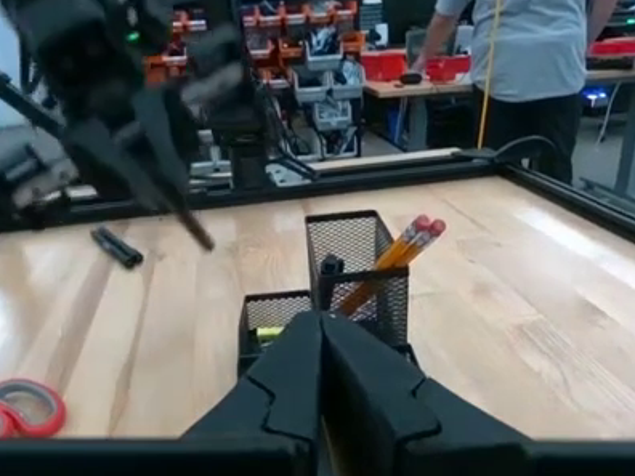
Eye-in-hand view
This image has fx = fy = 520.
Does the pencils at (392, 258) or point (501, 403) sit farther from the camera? point (501, 403)
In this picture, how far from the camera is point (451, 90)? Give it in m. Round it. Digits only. 2.23
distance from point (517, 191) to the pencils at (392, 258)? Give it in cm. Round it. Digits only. 48
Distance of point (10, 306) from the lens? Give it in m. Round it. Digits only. 0.47
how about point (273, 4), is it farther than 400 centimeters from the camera No
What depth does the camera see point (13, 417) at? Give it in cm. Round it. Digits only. 32
